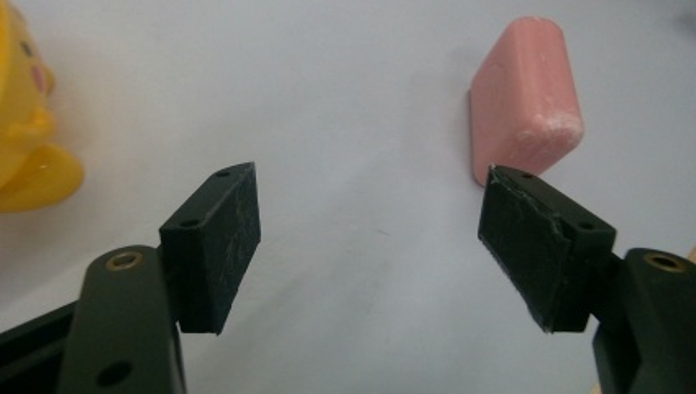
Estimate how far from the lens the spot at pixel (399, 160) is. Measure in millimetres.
192 mm
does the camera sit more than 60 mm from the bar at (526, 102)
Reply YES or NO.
YES
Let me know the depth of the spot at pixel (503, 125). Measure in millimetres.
165 mm
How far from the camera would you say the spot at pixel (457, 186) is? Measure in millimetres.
190 mm
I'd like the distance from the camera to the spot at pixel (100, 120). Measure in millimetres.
177 mm
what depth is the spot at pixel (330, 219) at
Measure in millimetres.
172 mm
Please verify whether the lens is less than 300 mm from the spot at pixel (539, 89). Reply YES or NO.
YES
